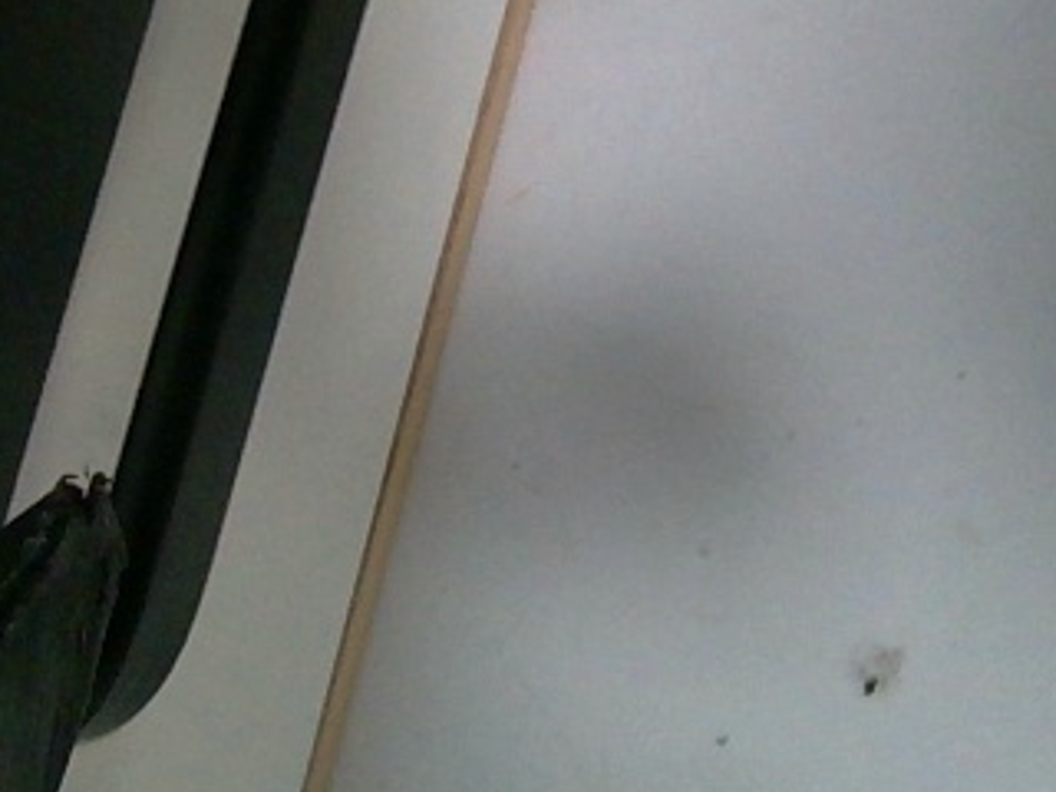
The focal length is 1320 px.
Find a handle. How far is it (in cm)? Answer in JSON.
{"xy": [278, 67], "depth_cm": 15.9}
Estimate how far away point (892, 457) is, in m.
0.265
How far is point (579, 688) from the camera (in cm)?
27.4
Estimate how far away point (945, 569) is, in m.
0.259
